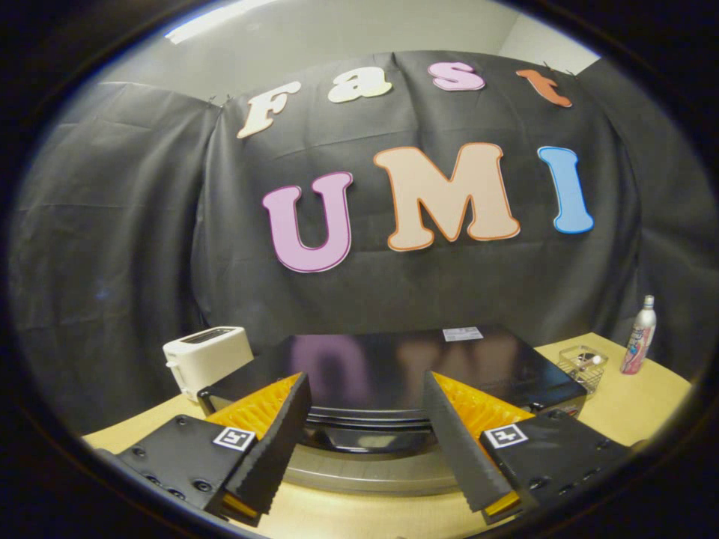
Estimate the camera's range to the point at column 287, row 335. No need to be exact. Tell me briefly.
The range from the camera to the point at column 287, row 335 is 28 in.

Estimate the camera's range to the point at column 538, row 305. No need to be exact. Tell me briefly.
The range from the camera to the point at column 538, row 305 is 21 in.

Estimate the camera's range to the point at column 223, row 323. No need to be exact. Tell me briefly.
The range from the camera to the point at column 223, row 323 is 30 in.

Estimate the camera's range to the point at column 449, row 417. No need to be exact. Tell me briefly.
The range from the camera to the point at column 449, row 417 is 3 in.

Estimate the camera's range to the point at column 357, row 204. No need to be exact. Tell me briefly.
The range from the camera to the point at column 357, row 204 is 25 in.

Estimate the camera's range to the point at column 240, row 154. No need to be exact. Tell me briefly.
The range from the camera to the point at column 240, row 154 is 30 in.

